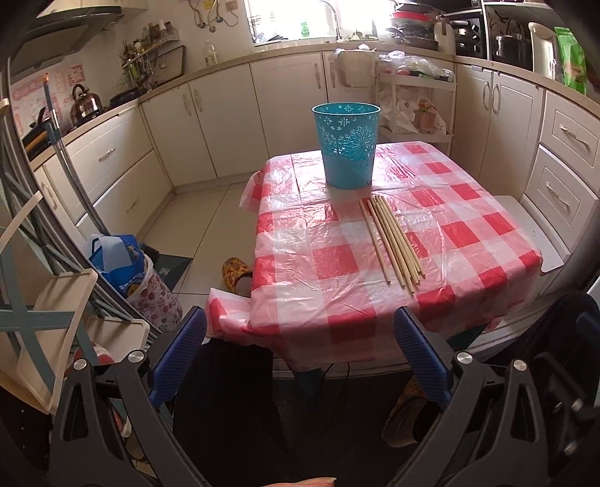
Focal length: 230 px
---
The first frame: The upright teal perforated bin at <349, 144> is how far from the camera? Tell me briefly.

Depth: 15.2 inches.

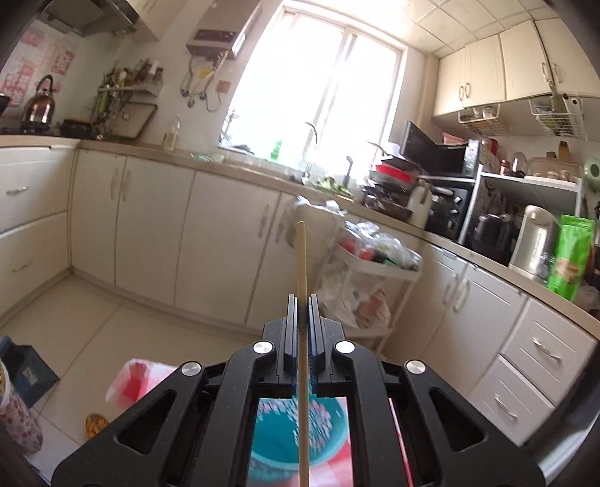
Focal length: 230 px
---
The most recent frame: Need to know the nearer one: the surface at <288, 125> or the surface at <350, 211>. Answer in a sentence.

It's the surface at <350, 211>.

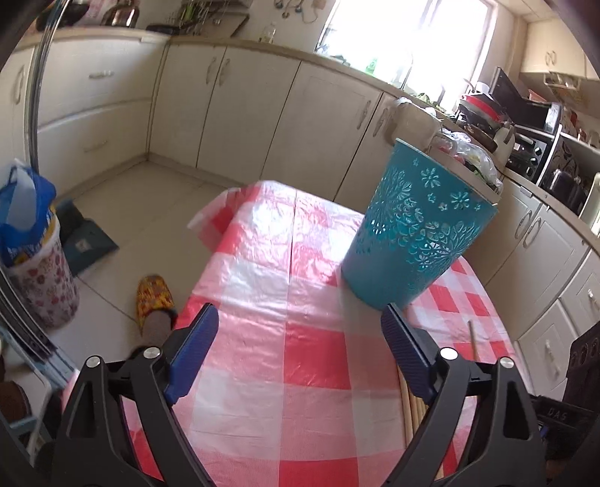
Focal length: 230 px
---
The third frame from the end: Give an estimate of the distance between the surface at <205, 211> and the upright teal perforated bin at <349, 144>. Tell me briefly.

Somewhere around 44.1 inches.

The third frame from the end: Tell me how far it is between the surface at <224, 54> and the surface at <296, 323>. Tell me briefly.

72.8 inches

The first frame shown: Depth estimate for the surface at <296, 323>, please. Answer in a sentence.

That's 10.3 inches.

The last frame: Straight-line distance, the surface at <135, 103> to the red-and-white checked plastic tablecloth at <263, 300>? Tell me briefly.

About 50.4 inches apart.

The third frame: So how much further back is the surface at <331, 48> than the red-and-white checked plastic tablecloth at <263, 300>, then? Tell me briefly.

Close to 36.4 inches.

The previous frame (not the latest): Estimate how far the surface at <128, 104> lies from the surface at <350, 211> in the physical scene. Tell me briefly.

Close to 63.0 inches.

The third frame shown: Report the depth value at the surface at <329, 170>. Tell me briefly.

Estimated at 40.5 inches.

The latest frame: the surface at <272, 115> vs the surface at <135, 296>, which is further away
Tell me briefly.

Looks like the surface at <272, 115>.

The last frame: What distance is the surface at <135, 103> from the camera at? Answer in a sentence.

It's about 31.8 inches away.

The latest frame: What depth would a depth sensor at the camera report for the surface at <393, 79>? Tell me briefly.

Roughly 45.1 inches.

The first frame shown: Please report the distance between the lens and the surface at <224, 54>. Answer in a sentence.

It's roughly 47.8 inches from the lens.

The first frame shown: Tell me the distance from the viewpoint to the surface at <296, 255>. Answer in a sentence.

That's 13.6 inches.

